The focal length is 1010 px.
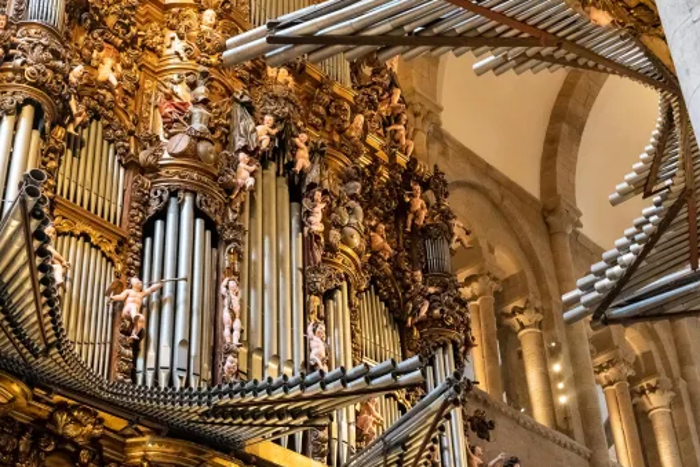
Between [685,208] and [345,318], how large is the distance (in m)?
3.98

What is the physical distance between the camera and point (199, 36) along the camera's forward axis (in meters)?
11.4

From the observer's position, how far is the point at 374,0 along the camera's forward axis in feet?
22.4

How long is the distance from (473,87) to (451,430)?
400 inches

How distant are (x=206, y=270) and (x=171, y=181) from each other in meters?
1.05

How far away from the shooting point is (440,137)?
61.0ft

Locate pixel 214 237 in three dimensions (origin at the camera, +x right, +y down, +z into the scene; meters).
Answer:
(-1.39, 0.04, 10.39)

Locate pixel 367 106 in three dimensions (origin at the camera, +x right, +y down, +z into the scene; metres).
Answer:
(0.24, -1.75, 13.90)

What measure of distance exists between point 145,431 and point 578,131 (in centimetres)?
1556

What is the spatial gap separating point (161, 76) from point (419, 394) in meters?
4.68

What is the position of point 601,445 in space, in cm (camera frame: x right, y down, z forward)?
(431, 363, 1727)

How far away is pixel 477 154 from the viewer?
20.0 metres

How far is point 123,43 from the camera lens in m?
10.9

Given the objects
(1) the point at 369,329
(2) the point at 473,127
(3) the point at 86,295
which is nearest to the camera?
(3) the point at 86,295

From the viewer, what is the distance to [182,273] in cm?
970

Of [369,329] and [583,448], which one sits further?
[583,448]

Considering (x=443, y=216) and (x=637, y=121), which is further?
(x=637, y=121)

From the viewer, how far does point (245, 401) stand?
7892mm

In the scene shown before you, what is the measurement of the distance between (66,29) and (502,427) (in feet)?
29.1

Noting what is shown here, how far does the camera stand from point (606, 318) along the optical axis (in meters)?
9.80

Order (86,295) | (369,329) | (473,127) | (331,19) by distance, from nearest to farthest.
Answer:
(331,19), (86,295), (369,329), (473,127)

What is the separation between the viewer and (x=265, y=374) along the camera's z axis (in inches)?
390

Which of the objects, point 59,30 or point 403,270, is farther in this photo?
point 403,270
